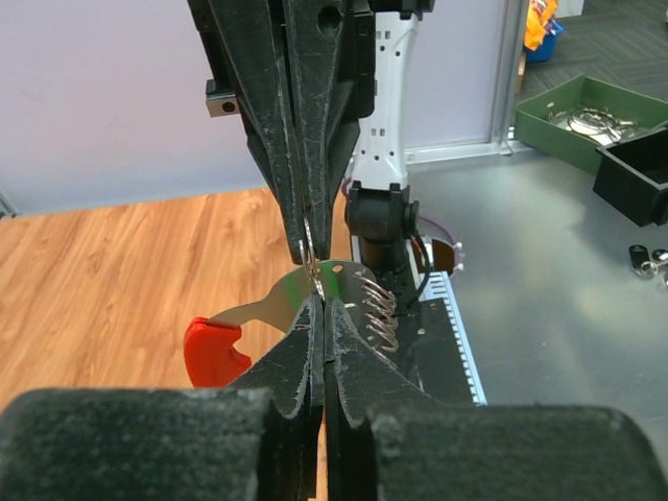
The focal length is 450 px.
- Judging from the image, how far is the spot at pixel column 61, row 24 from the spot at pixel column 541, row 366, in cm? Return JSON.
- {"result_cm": 85.3}
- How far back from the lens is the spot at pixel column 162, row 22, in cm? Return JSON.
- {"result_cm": 70.8}
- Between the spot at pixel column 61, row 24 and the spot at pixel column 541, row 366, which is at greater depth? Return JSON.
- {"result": "spot at pixel column 61, row 24"}
